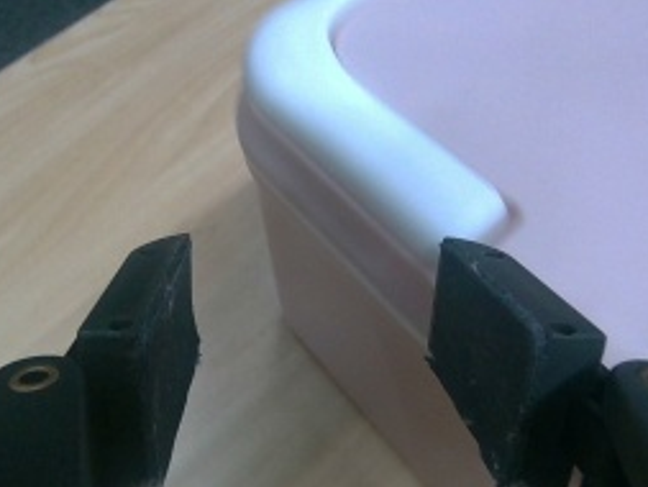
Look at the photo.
Work out how far the spot at pixel <85, 196> is from the spot at pixel <265, 137>. Use millimeters. A rough figure will do. -> 185 millimetres
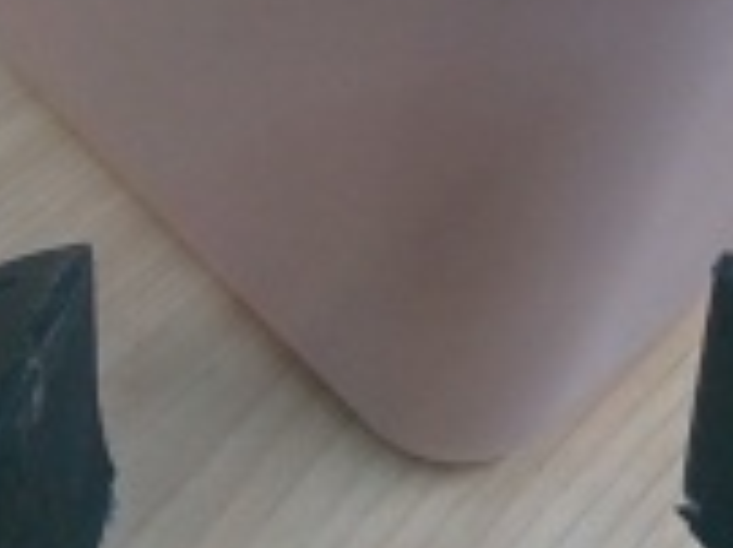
Work out how far the spot at pixel <507, 382> is from the spot at pixel <247, 13>. Use millimeters. A rough figure will do. -> 69 millimetres
